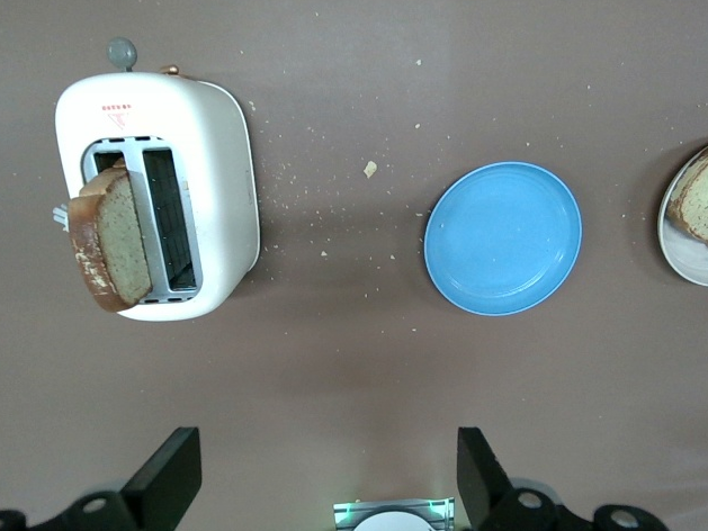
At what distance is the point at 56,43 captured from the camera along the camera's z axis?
48.7 cm

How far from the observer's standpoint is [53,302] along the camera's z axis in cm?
58.2

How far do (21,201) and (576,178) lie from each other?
27.24 inches

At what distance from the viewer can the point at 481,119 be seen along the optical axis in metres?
0.52

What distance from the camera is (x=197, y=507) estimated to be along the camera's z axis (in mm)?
698

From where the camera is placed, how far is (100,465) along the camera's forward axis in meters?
0.67

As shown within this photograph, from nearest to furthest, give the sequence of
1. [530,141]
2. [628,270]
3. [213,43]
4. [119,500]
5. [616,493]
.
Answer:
[119,500] → [213,43] → [530,141] → [628,270] → [616,493]

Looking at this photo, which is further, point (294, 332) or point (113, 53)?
point (294, 332)

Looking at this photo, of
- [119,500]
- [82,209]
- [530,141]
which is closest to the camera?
[119,500]

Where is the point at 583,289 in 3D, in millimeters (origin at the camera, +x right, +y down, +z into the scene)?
(314, 33, 589)

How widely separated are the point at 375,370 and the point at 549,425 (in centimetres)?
28.7

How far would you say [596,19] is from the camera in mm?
489

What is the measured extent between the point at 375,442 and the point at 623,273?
42.9 centimetres

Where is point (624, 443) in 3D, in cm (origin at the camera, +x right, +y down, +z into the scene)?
(42.3, 27.9, 66.8)

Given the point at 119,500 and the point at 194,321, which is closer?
the point at 119,500

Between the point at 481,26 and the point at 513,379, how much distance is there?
18.38 inches

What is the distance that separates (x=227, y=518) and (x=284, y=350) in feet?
1.08

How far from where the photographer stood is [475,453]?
0.13m

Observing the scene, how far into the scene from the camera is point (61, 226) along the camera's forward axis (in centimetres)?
55.0

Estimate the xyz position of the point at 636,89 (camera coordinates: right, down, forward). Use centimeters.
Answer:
(33.5, -20.9, 51.2)

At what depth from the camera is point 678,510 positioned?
2.333 ft

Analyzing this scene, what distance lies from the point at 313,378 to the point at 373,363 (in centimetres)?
8.8

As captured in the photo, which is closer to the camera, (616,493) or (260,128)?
(260,128)
